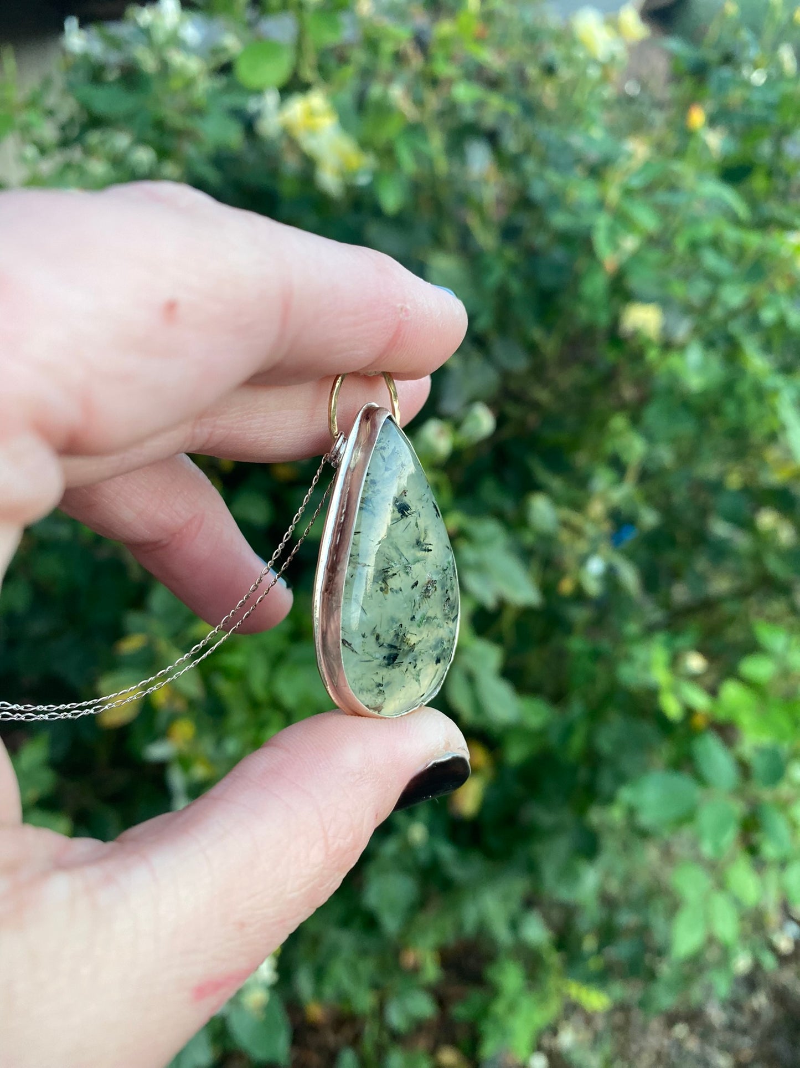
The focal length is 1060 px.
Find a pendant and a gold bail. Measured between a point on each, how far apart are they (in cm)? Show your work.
Pendant: pixel (384, 575), depth ≈ 14.5 cm
Gold bail: pixel (336, 399), depth ≈ 15.5 cm
Difference in the image plane ≈ 2.6 cm
Depth difference = 15.5 − 14.5 = 1.0 cm
Distance = √(difference in the image plane² + depth difference²) = √(2.6² + 1.0²) = 2.8 cm
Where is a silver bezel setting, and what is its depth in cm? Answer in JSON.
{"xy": [340, 557], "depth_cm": 14.2}
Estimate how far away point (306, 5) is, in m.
0.209
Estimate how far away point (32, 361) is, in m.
0.111
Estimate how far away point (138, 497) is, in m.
0.165
